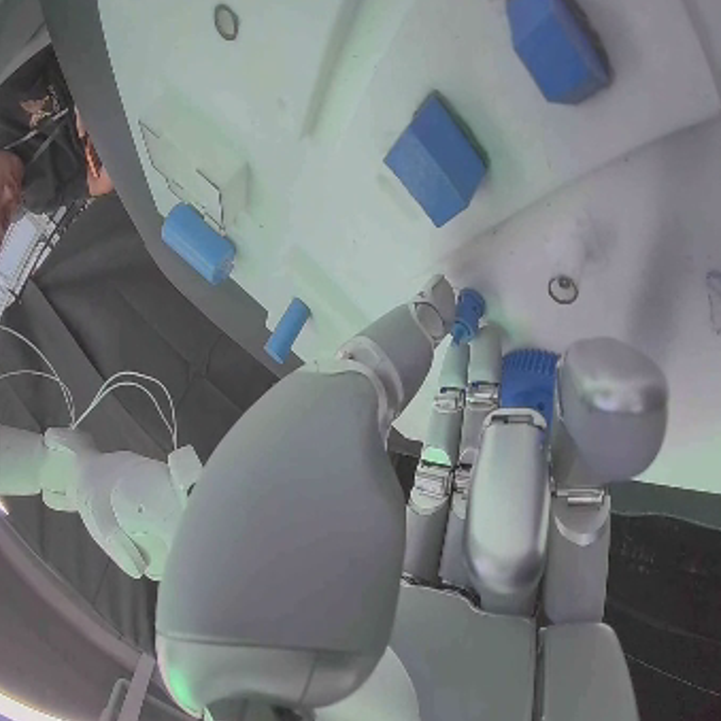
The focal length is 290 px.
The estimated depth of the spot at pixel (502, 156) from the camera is 66 mm.
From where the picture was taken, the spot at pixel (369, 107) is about 81 mm away.
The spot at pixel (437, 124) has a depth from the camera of 63 mm.
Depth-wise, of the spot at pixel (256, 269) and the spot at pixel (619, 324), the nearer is the spot at pixel (619, 324).
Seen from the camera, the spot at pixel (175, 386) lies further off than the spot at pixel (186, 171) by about 1037 mm.
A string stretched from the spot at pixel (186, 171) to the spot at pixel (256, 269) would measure 107 mm.
